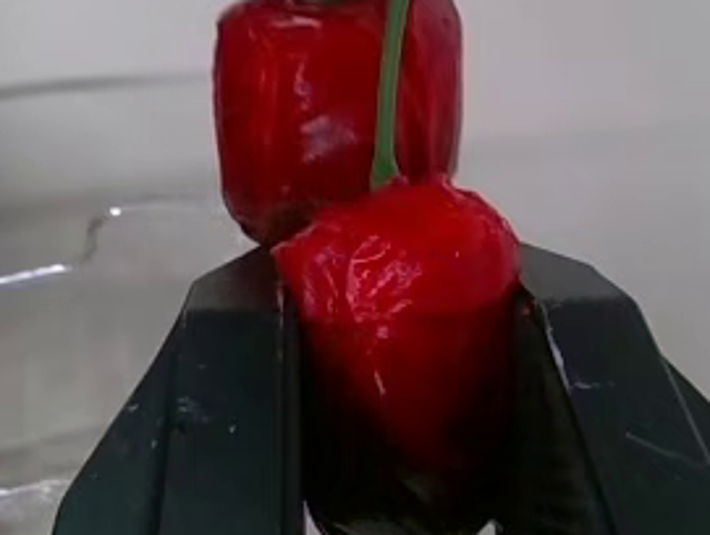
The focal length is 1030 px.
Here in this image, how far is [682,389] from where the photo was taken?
7.1 centimetres

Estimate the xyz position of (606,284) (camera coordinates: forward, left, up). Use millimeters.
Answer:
(81, -19, -1)

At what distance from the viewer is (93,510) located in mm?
64

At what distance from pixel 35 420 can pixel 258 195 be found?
0.626 feet

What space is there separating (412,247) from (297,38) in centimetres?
2.5

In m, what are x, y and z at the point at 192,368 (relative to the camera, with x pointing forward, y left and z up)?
(0.071, 0.011, -0.007)

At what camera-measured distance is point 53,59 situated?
13.52 inches

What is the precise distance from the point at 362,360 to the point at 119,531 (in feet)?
0.07

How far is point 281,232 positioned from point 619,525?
43 mm

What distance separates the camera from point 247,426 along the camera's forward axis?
0.219ft

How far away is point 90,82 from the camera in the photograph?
0.34 meters

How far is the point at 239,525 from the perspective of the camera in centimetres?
6.2

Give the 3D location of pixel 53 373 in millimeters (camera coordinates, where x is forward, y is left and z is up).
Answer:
(276, 82, -29)

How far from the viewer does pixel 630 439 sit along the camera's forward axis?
0.07 metres

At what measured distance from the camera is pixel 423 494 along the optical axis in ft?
0.27

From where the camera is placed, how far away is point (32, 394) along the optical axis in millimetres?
272
